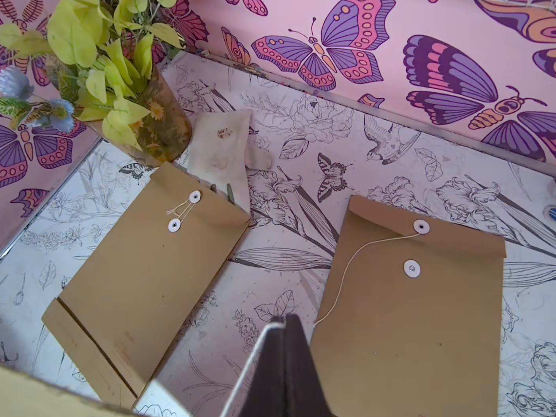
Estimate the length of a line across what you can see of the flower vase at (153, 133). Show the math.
Actual size ≈ 14.3 cm
Edges: (136, 161), (175, 98)
Size in the image = √((175 − 136)² + (161 − 98)²) = 74 px
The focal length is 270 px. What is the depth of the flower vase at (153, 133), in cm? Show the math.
Depth = focal length × actual size ÷ size in the image = 270 × 14.3 ÷ 74 = 52.2 cm
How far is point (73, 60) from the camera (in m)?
0.380
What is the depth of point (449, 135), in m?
0.520
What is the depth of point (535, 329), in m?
0.365
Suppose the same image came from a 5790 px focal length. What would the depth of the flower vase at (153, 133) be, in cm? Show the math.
Depth = focal length × actual size ÷ size in the image = 5790 × 14.3 ÷ 74 = 1118.9 cm
